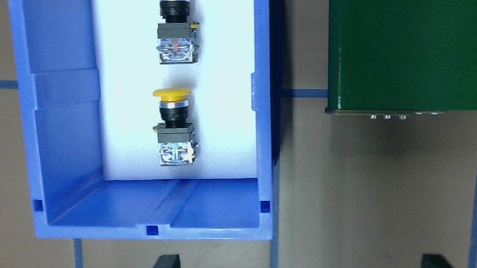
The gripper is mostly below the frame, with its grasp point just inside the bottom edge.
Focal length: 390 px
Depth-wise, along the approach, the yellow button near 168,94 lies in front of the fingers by 9 in.
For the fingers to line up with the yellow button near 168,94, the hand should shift 5 in to the left.
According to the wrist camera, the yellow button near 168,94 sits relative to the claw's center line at 2 in up.
